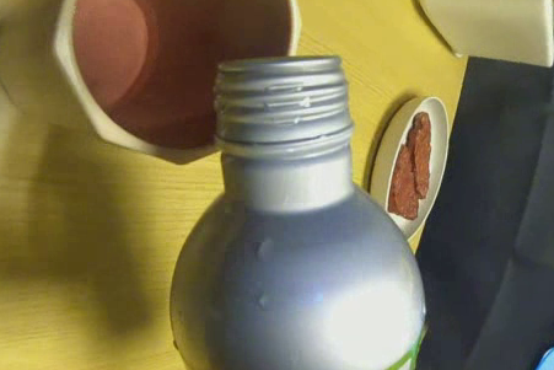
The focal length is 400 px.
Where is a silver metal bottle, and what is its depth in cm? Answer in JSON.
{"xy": [295, 275], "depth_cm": 7.7}
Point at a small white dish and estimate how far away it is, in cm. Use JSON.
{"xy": [431, 106], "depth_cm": 48.4}
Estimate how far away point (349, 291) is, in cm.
7.9
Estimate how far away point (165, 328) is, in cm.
29.5
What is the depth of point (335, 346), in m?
0.078
